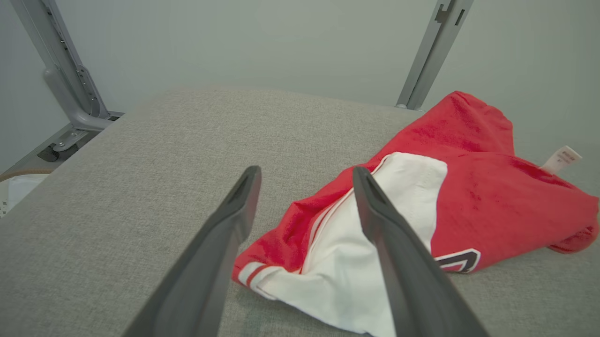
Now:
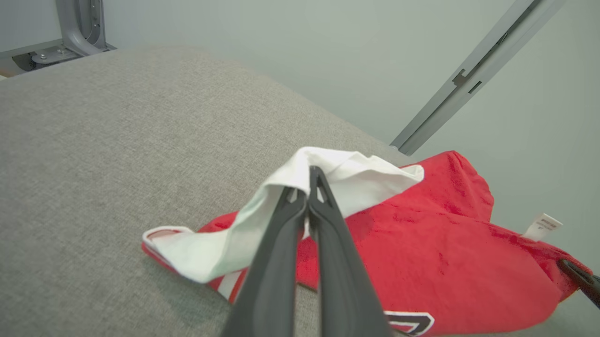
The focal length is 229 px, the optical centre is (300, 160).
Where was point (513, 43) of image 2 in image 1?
out of view
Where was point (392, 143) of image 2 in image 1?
[397, 102]
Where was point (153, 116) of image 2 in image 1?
[177, 162]
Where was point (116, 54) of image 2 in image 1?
[125, 120]
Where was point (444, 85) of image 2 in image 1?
[429, 26]
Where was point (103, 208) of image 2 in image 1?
[169, 250]
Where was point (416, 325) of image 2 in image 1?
[465, 262]
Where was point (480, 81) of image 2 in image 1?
[462, 9]
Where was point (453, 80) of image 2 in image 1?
[435, 19]
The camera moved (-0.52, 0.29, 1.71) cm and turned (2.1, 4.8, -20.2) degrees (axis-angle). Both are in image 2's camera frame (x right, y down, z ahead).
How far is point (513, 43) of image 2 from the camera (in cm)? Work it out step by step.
Same point in image 1: out of view, so can't triangulate
Estimated depth ≈ 48.0 cm
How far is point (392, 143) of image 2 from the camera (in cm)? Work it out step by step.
Same point in image 1: (397, 102)
Lens distortion: small
With the camera's turn undone = (397, 102) rotated by (-2.1, -4.8, 20.2) degrees = (387, 145)
Shift in x = 387 − 392 = -5 px, too small to triangulate
Estimated depth ≈ 68.0 cm
